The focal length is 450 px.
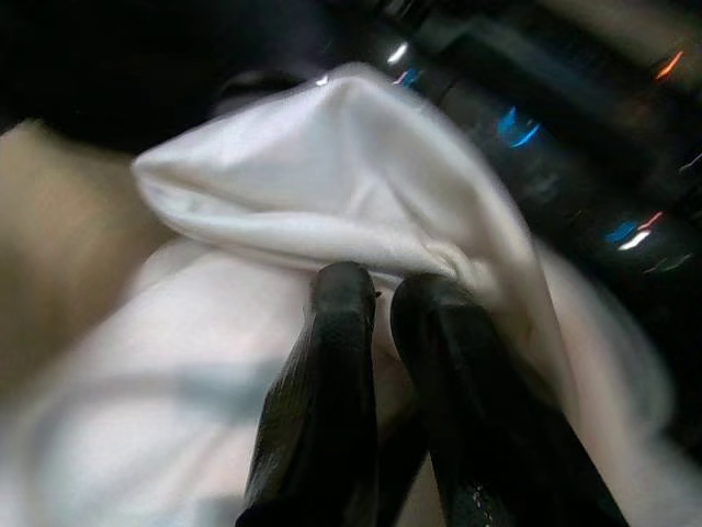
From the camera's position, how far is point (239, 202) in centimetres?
11.5

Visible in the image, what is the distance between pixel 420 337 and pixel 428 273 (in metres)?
0.020

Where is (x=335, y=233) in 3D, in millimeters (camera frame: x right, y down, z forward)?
(-4, -6, 108)

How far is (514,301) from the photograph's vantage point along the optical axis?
0.320 ft

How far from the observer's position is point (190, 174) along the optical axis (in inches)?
4.84

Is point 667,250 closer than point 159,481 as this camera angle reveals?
No

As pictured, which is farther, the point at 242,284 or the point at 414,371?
the point at 242,284

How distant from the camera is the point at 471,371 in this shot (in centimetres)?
6.3

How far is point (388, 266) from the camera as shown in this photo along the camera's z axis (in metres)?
0.101

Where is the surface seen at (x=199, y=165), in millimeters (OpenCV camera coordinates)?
(-42, -25, 121)

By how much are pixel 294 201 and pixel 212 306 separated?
0.034m

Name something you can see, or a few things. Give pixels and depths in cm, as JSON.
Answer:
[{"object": "white cloth", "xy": [330, 187], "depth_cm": 11.3}]

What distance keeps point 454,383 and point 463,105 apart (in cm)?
42.3

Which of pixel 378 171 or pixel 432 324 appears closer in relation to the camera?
pixel 432 324

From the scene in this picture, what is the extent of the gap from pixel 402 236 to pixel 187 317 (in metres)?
0.055

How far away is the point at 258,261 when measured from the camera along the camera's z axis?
11.8cm

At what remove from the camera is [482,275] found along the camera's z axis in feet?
0.329

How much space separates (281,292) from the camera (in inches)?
4.51
